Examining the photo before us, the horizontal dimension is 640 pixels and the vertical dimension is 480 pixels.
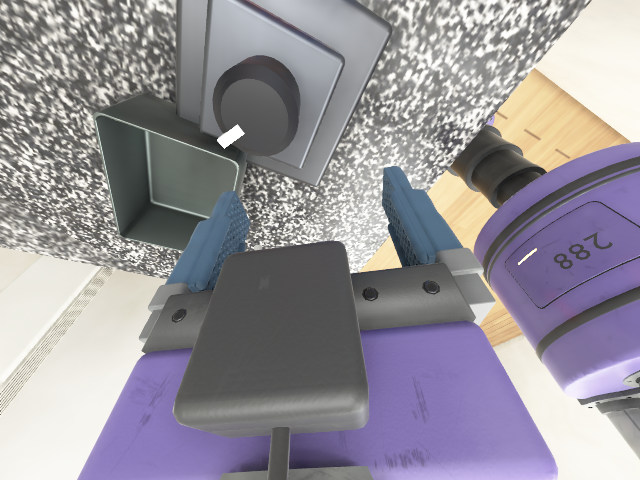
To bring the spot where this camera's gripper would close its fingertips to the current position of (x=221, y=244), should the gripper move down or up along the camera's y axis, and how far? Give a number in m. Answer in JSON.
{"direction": "down", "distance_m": 0.031}

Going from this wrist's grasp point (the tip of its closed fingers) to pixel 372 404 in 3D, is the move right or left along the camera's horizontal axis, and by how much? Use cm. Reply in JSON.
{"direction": "right", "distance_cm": 1.7}

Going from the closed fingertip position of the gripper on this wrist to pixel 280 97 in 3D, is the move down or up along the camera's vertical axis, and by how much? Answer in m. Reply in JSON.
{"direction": "up", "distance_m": 0.078}

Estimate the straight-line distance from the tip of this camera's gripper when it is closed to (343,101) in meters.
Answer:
0.18

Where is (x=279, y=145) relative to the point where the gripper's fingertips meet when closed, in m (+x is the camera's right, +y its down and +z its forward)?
(-0.029, -0.052, 0.042)

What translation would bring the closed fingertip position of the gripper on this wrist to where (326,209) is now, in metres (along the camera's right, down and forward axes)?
(0.018, -0.027, 0.263)

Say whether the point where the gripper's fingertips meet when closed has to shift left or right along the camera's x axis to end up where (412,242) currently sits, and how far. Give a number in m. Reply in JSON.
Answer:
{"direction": "right", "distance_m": 0.045}

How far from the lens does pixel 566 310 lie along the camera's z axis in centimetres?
30.7

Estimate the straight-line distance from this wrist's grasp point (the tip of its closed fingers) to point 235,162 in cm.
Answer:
14.9

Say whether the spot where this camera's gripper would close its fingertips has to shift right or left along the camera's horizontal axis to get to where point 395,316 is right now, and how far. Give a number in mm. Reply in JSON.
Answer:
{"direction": "right", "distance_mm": 27}

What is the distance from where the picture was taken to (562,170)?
363 millimetres

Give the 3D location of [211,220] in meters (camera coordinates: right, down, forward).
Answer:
(-0.060, -0.011, 0.127)

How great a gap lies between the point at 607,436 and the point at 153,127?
4202 mm

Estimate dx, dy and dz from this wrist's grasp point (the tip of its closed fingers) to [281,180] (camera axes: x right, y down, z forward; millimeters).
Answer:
(-57, -68, 220)

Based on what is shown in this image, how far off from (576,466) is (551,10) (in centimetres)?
418.9

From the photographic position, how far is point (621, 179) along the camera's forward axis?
310 mm

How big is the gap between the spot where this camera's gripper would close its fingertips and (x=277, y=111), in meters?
0.08

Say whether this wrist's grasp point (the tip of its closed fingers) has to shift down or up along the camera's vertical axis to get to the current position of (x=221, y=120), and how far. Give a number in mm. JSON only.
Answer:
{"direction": "up", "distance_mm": 66}

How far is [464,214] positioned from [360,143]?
1646mm

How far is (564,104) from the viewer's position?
46.45 inches
